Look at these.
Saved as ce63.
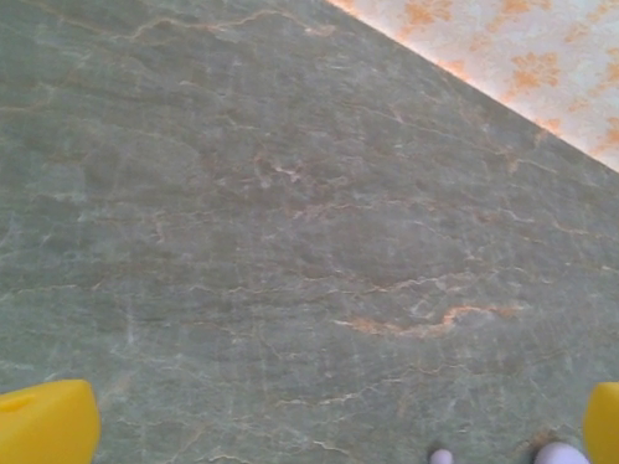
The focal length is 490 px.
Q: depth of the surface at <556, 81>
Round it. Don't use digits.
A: Fifty-two centimetres.
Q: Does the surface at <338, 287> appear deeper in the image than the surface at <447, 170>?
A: No.
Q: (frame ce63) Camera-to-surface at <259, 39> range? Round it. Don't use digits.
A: Forty-three centimetres.
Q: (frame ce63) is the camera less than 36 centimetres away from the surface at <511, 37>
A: No.
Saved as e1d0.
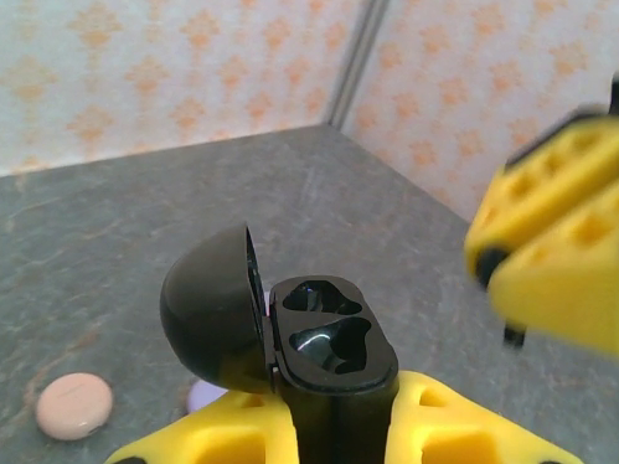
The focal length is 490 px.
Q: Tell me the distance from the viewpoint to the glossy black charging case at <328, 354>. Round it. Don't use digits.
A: Nine centimetres.
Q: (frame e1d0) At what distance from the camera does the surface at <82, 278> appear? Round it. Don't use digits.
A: Forty-eight centimetres.
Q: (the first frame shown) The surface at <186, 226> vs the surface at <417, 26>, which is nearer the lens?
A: The surface at <186, 226>.
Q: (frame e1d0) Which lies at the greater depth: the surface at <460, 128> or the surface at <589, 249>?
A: The surface at <460, 128>.
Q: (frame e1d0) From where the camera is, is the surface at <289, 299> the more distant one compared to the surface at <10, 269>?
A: No.
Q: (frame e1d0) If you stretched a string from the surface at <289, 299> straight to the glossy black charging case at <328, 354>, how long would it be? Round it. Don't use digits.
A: Two centimetres.
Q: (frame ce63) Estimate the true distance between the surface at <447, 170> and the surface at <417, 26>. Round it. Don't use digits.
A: Seventeen centimetres.
